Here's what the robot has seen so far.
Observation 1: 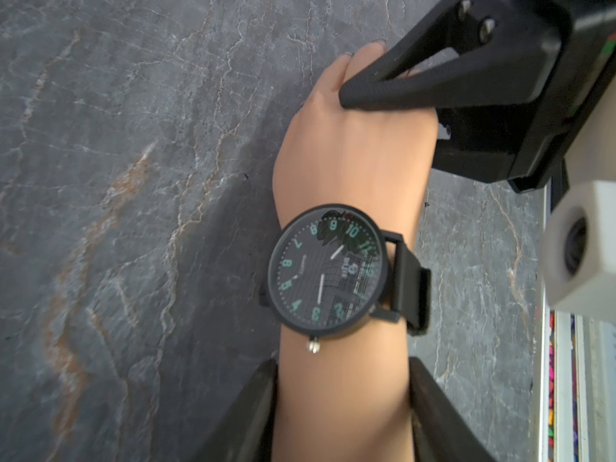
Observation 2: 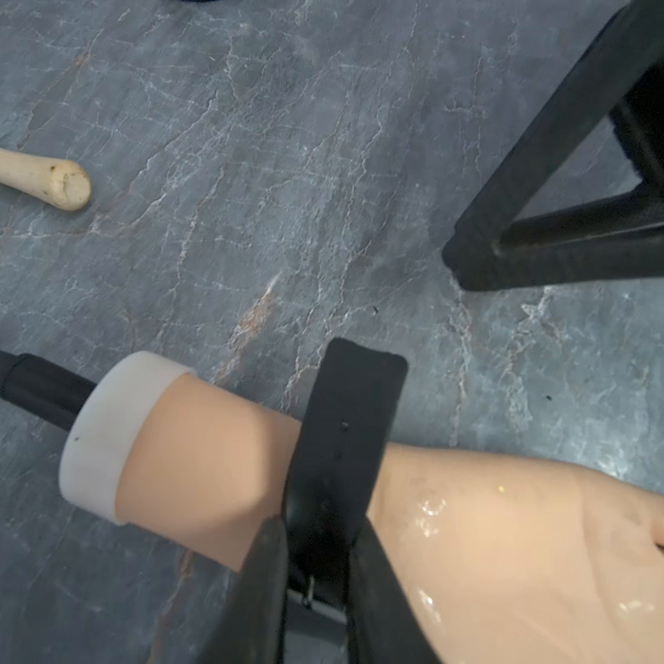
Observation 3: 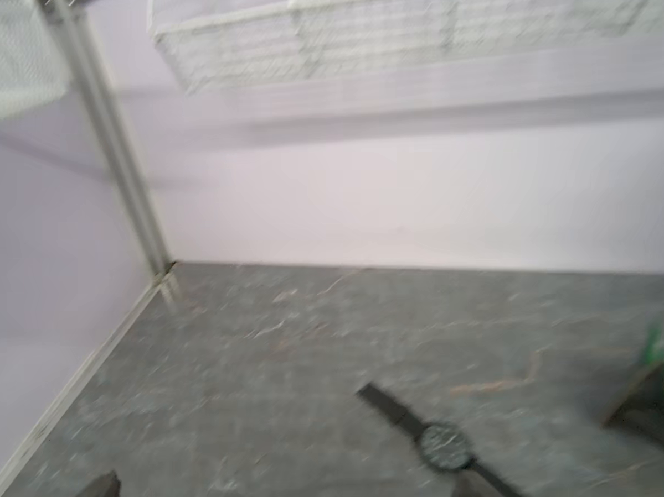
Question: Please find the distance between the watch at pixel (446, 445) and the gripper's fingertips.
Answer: 11.1 inches

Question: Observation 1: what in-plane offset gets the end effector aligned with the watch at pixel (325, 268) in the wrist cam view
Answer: 0.1 inches left; 1.4 inches up

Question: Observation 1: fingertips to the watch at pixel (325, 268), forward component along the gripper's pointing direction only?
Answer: 0.5 inches

